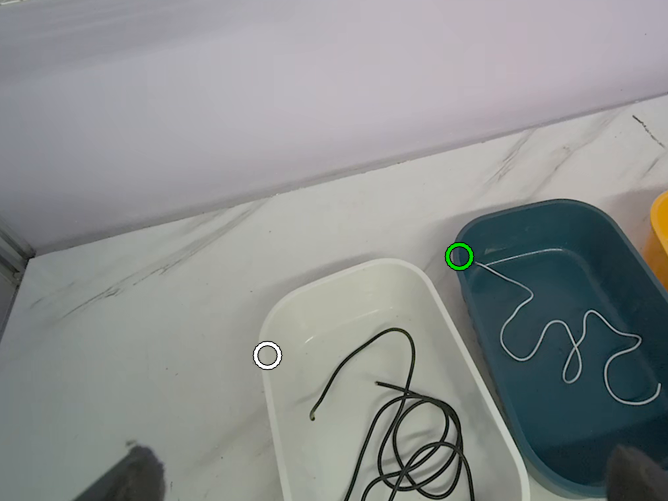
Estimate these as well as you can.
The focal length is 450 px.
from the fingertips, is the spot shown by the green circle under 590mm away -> Yes.
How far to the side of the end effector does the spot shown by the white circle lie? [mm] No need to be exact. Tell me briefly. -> Just about 102mm to the left.
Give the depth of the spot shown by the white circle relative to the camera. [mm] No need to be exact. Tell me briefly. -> I'd say 388mm.
